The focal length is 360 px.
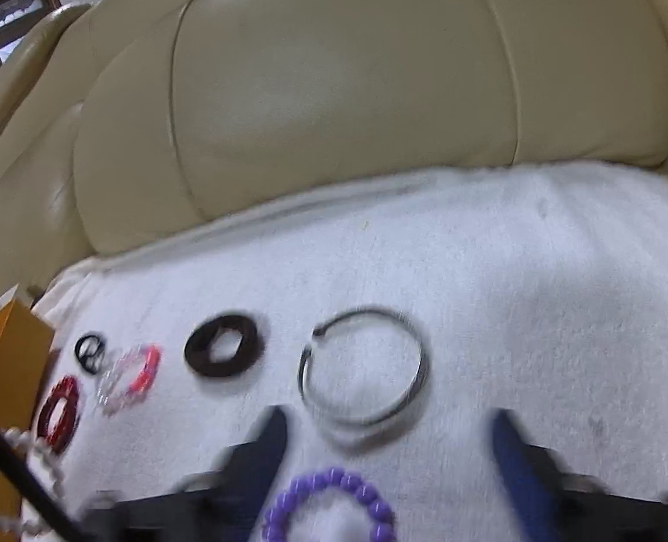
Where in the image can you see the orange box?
[1,366]

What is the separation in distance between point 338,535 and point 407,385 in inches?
2.85

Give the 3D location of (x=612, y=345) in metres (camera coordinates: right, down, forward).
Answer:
(0.126, 0.031, 0.125)

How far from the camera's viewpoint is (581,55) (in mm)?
203

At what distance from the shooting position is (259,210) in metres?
0.29

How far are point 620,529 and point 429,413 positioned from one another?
0.10 metres

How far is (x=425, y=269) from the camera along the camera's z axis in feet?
0.64

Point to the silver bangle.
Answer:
(363, 372)

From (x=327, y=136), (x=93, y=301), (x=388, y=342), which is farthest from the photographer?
(x=93, y=301)

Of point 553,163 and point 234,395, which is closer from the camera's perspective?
point 234,395

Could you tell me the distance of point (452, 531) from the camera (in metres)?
0.10

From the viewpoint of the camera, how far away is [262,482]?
0.08 meters

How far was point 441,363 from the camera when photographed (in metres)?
0.15

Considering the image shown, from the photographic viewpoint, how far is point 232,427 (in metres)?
0.17

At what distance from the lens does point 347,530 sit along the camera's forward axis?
0.12 meters

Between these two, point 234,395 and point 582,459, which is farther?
point 234,395

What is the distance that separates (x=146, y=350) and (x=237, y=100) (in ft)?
0.66

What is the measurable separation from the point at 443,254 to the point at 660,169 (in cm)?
28.8

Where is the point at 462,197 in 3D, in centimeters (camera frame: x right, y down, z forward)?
(8.5, -5.2, 23.0)
